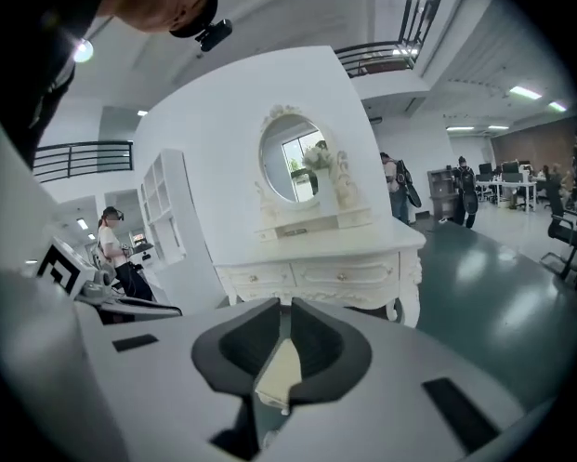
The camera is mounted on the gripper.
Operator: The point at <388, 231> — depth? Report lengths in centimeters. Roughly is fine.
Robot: 46 centimeters
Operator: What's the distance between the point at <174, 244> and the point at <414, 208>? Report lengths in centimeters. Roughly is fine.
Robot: 399 centimeters
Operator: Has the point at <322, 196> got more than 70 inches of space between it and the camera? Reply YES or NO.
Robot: NO
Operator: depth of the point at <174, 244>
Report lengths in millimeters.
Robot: 1551 millimeters
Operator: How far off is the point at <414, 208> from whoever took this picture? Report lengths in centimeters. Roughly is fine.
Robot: 211 centimeters
